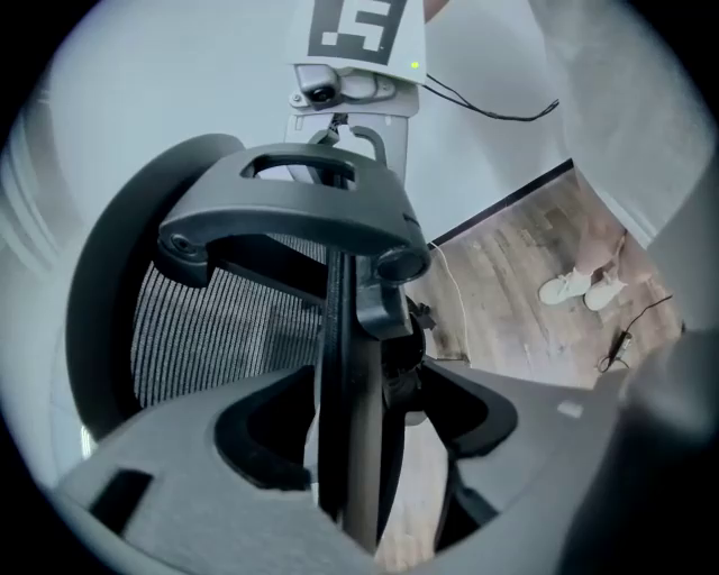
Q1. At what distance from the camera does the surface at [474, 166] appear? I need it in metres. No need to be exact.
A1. Approximately 0.64 m.

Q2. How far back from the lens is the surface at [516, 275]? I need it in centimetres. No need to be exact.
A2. That's 69 cm.

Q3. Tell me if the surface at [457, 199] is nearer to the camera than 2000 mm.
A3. Yes.

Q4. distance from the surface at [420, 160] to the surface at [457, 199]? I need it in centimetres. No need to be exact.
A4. Estimated: 31 cm.

